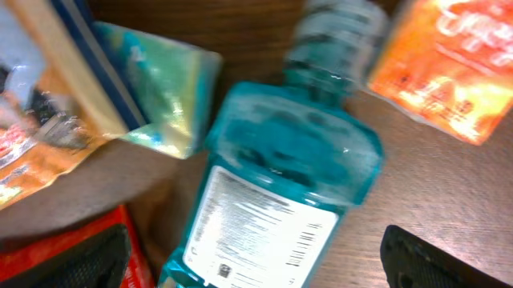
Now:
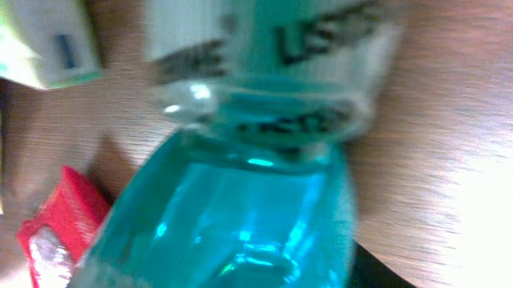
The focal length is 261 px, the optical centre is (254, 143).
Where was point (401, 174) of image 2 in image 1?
[370, 201]
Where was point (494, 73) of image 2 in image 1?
[410, 151]
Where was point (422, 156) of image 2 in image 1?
[381, 191]
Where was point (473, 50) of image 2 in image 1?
[402, 140]
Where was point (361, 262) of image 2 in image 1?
on the gripper
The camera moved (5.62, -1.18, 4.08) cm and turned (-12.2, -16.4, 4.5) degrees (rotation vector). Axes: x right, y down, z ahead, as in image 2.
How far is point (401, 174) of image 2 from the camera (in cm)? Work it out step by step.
Match in image 1: (370, 201)
Lens distortion: small
Corrected for the turn = (370, 201) rotated by (12.2, 16.4, -4.5) degrees = (475, 136)
Shift in x = 475 − 401 = 74 px
Pixels from centre = 475 − 254 = 221 px
Depth = (focal length × move right − pixels from centre × move ahead) / shift = (261 × 5.62 − 221 × 4.08) / 74 = (1466.82 − 901.68) / 74 = 565.14 / 74 = 7.6 cm
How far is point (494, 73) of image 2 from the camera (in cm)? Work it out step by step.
Match in image 1: (410, 151)
Lens distortion: small
Corrected for the turn = (410, 151) rotated by (12.2, 16.4, -4.5) degrees = (541, 69)
Shift in x = 541 − 494 = 47 px
Pixels from centre = 541 − 254 = 287 px
Depth = (focal length × move right − pixels from centre × move ahead) / shift = (261 × 5.62 − 287 × 4.08) / 47 = (1466.82 − 1170.96) / 47 = 295.86 / 47 = 6.3 cm
